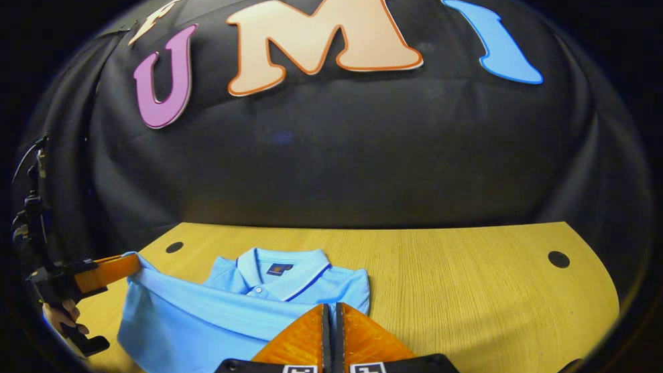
| how much farther the spot at pixel (243, 201) is than the spot at pixel (297, 276) | 15 centimetres |
| Euclidean distance the spot at pixel (297, 276) to the spot at pixel (381, 240) | 17 centimetres |
| greater camera distance (the spot at pixel (381, 240), the spot at pixel (291, 280)) | the spot at pixel (381, 240) |
| 3D distance between the spot at pixel (370, 232) and the spot at pixel (495, 271) | 26 centimetres |
| the spot at pixel (370, 232) z-depth | 42 centimetres |
| the spot at pixel (243, 201) ↔ the spot at pixel (291, 280) distance | 25 centimetres |
| the spot at pixel (495, 271) depth (from camera) | 24 centimetres |
